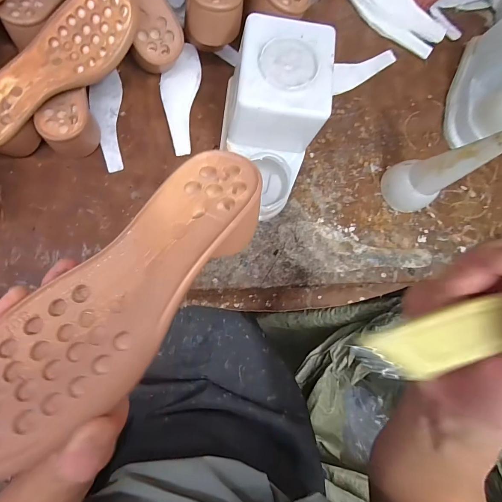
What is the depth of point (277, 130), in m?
0.315
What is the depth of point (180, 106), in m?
0.420
